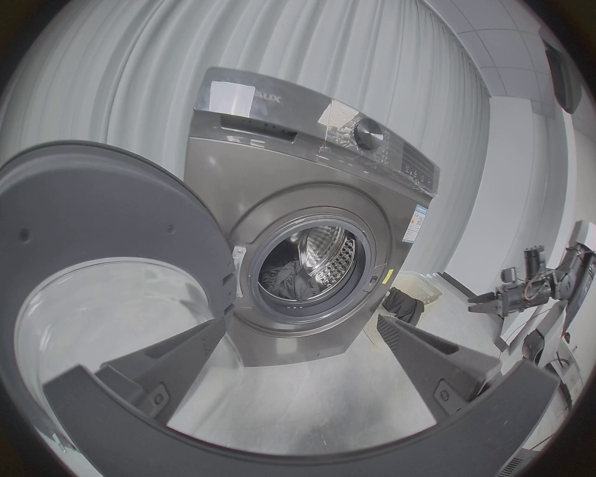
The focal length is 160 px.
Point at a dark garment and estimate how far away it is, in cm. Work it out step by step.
Pixel: (290, 282)
Edges: (285, 265), (293, 299)
Apparent span = sqrt((293 - 285)^2 + (299 - 265)^2) = 35 px
Real span: about 12.0 cm
Distance from the camera = focal length * real span / apparent span = 160 * 12.0 / 35 = 54.9 cm
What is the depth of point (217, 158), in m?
0.22
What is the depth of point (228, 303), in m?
0.28
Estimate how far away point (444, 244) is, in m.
1.53
